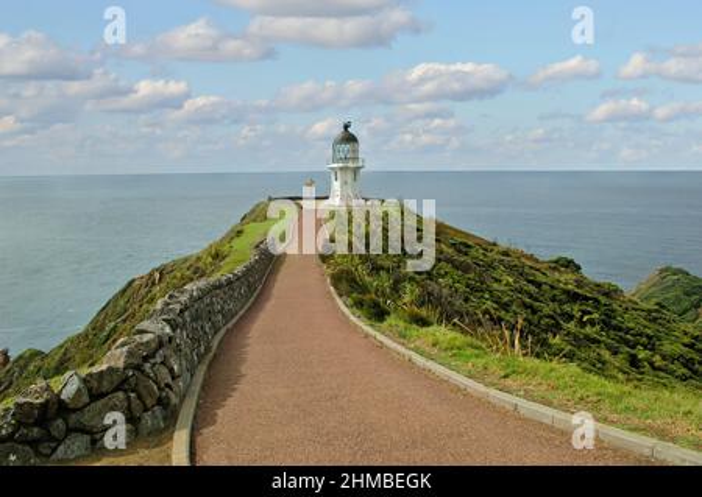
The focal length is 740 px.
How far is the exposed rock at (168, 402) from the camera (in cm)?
989.8
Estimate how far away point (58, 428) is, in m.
8.547
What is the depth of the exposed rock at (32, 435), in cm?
834.4
